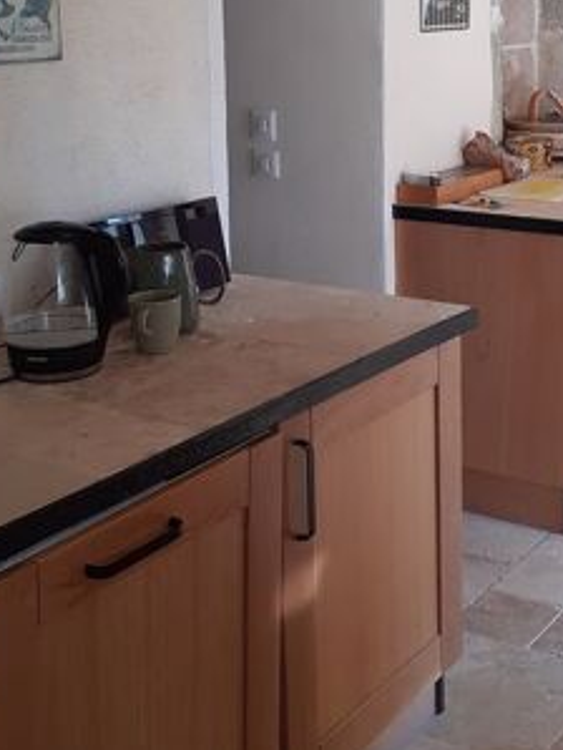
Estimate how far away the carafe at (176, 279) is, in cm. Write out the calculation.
Edges: (127, 284), (227, 284)
Actual span ≈ 18.7 cm
Span in the image = 227 - 127 = 100 px
Focal length ≈ 1250 px
Depth = focal length × actual span / span in the image = 1250 × 18.7 / 100 = 233.8 cm
